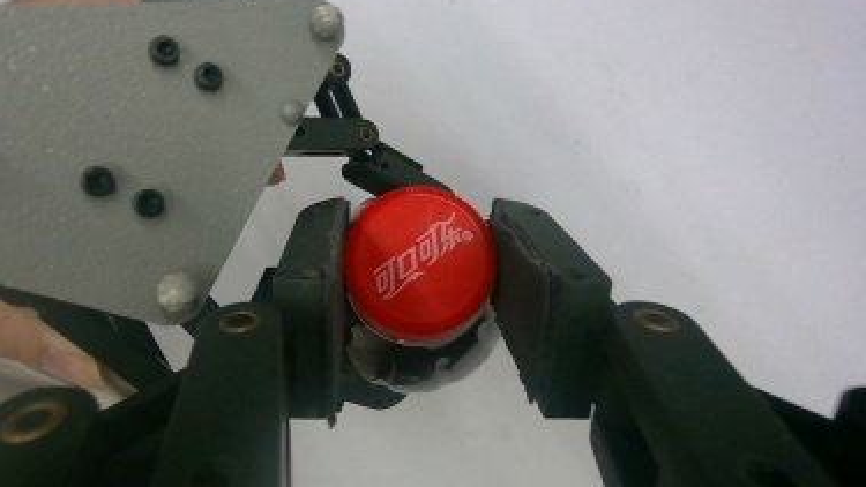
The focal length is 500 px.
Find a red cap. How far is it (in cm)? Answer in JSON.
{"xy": [419, 245], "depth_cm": 10.6}
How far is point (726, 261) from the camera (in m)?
0.28
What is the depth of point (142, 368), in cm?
10.3
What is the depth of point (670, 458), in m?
0.06
